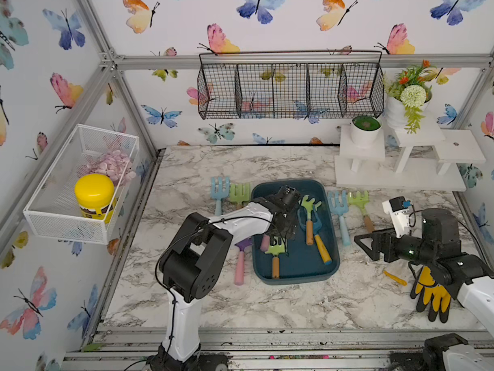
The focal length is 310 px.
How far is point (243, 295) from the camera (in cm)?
87.8
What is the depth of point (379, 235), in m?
0.686
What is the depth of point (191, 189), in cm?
112.3
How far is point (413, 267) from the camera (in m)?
0.696
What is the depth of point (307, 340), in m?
0.819
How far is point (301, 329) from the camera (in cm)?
83.5
